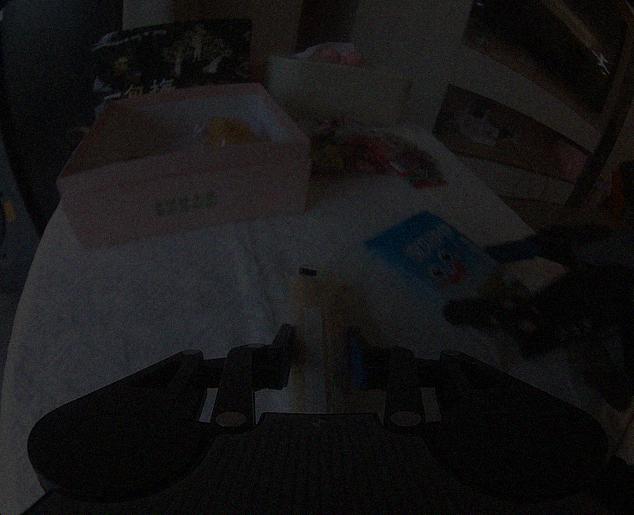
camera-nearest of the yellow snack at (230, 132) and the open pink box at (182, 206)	open pink box
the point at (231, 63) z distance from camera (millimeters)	338
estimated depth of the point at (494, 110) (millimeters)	1428
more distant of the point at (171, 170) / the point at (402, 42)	point at (402, 42)
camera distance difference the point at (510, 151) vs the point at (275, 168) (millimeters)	1266
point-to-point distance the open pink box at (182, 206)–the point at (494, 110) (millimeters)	1936
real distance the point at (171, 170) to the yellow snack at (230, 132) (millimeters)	117
